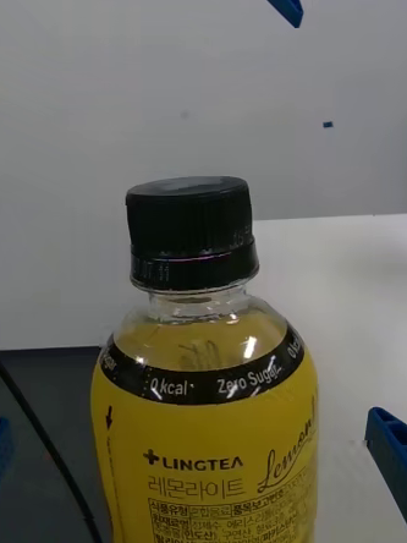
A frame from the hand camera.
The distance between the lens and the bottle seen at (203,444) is 0.10 meters.
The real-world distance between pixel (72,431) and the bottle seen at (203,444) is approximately 1.53 meters.
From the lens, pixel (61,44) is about 1.55 meters away.
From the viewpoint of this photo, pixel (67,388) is 1.72 meters away.
